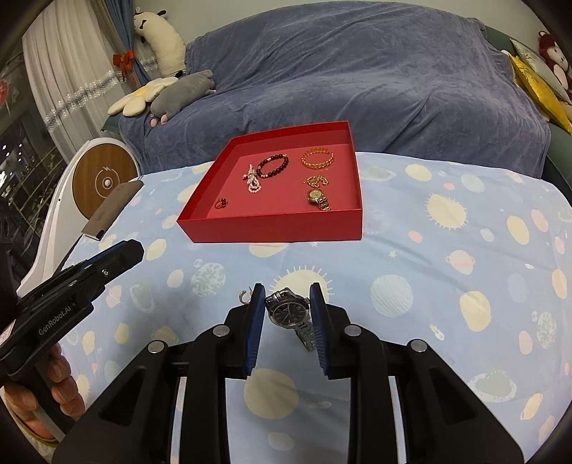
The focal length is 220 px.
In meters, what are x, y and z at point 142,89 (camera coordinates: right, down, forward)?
(-0.946, -0.937, 0.980)

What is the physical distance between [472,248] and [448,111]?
0.648 metres

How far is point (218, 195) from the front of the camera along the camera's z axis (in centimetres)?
37.4

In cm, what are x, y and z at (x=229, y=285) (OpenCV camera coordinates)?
(-6.7, 6.4, 24.8)

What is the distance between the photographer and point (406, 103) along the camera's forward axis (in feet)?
1.907

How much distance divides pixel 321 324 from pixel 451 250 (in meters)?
0.219

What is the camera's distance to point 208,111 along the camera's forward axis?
2.779 feet

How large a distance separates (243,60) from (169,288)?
135.8cm

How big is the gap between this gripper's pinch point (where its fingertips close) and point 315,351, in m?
0.092

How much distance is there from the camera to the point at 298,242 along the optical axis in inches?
10.46

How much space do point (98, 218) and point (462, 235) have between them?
2.543 feet

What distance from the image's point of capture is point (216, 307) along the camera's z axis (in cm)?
23.2

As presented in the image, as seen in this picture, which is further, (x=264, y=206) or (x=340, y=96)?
(x=340, y=96)

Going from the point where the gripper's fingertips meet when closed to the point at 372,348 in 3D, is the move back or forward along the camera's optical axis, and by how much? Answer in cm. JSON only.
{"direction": "back", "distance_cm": 6.4}

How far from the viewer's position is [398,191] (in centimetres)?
28.5

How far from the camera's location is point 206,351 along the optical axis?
6.5 cm

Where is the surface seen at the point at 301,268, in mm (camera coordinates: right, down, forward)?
(17, 41, 242)

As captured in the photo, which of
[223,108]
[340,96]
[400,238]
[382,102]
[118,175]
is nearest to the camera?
[400,238]

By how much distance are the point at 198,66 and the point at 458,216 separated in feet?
5.547

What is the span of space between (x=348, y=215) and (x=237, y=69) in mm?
1346

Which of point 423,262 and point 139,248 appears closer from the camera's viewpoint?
point 139,248

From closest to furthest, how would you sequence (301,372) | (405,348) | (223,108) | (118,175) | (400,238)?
(405,348) → (301,372) → (400,238) → (223,108) → (118,175)

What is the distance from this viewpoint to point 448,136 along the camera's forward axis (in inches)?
22.37

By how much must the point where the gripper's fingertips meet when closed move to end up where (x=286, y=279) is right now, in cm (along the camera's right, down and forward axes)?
(-0.1, 1.6, 10.9)

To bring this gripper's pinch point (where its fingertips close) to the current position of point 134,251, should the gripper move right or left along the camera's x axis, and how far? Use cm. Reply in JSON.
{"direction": "left", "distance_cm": 11.4}

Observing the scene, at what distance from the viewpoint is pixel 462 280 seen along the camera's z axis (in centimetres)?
18.0

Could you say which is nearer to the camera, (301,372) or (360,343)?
(360,343)
